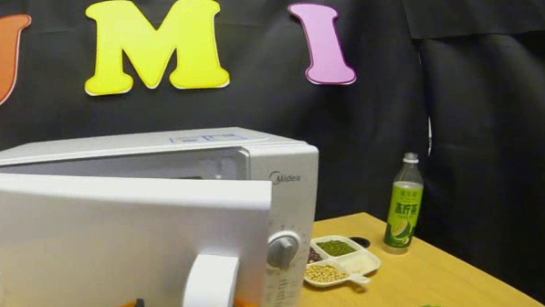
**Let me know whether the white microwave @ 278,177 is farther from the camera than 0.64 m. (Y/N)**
N

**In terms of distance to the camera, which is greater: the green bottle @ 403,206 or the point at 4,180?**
The green bottle @ 403,206

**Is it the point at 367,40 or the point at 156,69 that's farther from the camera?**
The point at 367,40

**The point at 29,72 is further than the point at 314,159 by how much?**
About 0.200 m

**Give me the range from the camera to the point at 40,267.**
About 0.133 m

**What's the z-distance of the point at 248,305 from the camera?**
About 0.127 m

